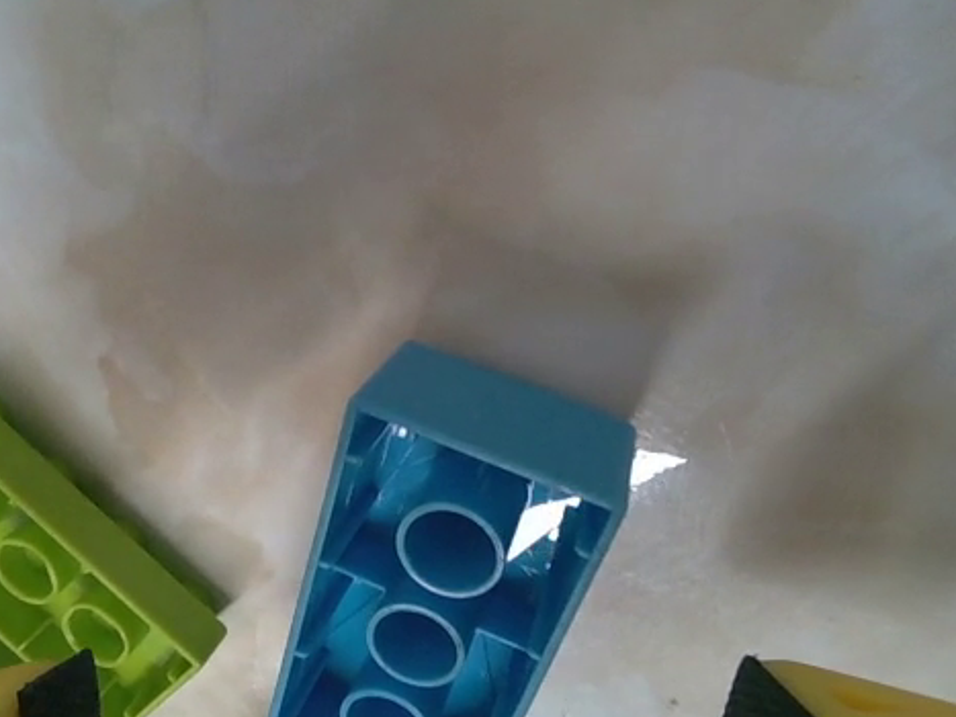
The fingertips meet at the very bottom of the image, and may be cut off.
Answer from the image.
Operator: Which way is the upside-down blue lego at column 455, row 603 from the fingertips, left or right, and how far?
Robot: Right: 0.6 cm.
Operator: How far is it, along the gripper's heading, from the fingertips to the upside-down blue lego at column 455, row 603?
Robot: About 1.5 cm.
